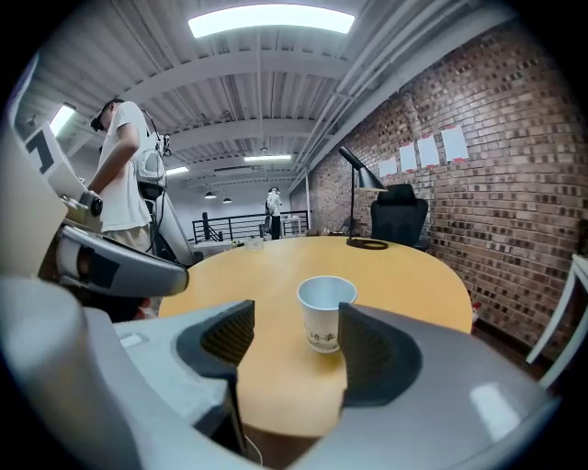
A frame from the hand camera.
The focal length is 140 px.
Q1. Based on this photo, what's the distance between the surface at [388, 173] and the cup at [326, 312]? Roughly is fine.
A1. Just about 2.1 m.

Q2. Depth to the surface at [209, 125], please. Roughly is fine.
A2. Approximately 2.3 m.

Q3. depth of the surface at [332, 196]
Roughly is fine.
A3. I'd estimate 3.3 m.

